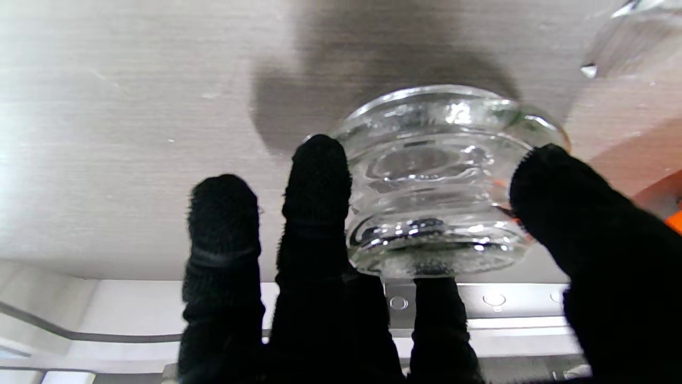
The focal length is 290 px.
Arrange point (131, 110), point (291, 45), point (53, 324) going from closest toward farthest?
1. point (291, 45)
2. point (131, 110)
3. point (53, 324)

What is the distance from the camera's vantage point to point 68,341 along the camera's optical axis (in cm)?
38.7

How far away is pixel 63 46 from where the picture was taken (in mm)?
82

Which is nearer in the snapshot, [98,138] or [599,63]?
[599,63]

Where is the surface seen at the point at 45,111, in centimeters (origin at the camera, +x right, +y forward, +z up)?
(-11.3, 10.6, 2.9)

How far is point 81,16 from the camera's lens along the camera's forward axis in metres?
0.075

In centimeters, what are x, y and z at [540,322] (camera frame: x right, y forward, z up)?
(26.9, 40.5, -18.8)

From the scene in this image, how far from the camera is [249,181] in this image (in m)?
0.154

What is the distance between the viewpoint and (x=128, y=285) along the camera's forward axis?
43.2 centimetres

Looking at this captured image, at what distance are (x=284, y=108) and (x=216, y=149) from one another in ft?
0.143

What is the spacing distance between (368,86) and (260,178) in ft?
0.277

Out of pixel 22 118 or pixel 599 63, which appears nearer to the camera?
pixel 599 63

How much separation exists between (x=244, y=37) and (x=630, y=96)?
12.6 centimetres

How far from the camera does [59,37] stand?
0.263 ft

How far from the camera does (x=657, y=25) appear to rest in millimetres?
75

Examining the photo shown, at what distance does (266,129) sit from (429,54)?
6.6 centimetres

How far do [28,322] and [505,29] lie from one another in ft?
1.879

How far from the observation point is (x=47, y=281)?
385mm

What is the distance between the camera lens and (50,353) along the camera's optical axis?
36.7 centimetres

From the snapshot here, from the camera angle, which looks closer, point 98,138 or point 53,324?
point 98,138

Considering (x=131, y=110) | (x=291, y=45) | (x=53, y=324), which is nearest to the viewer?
(x=291, y=45)

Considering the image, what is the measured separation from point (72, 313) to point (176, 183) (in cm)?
42.3

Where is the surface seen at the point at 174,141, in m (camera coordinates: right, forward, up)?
(-0.073, 0.122, 0.020)
